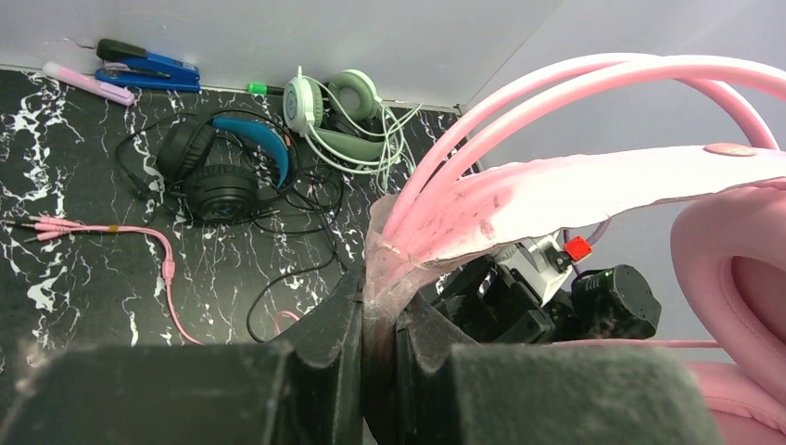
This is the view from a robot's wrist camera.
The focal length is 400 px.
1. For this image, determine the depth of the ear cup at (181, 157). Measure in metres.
Depth: 0.551 m.
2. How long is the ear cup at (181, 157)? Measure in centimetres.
It comes to about 9.4 cm.
